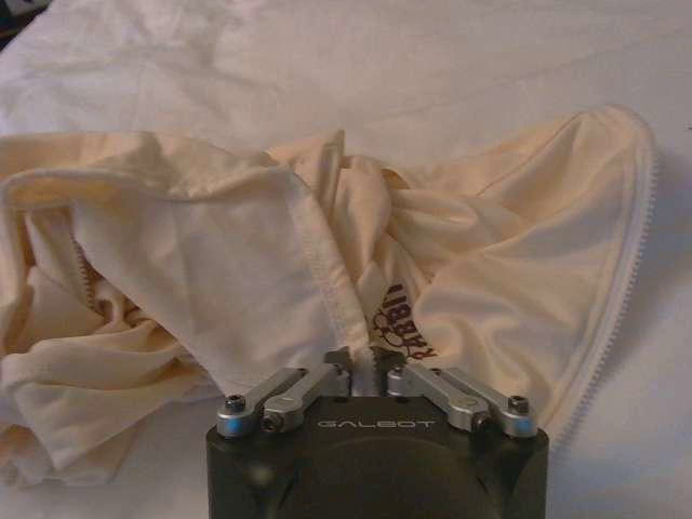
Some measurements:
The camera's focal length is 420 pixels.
Query: The point at <653, 357> is how far from the camera?
a. 211 mm
b. 1367 mm
c. 734 mm
d. 393 mm
Result: a. 211 mm
Query: What is the distance between the camera and the point at <262, 302>?
a. 247 mm
b. 116 mm
c. 55 mm
Result: a. 247 mm
Query: Find the depth of the point at <677, 314>.
a. 342 mm
b. 140 mm
c. 534 mm
d. 219 mm
Result: d. 219 mm
Query: Please estimate how far the point at <262, 302> lies from the point at <100, 287>.
a. 46 mm
b. 98 mm
Result: b. 98 mm
Query: Distance of the point at <100, 287> from camera < 100 mm?
a. No
b. Yes
Result: a. No
